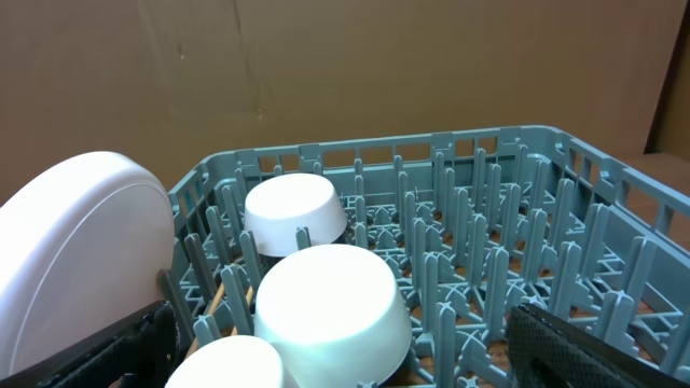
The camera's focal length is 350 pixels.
range to the cup at x=331, y=317 from gripper tips (inches) ... 4.9
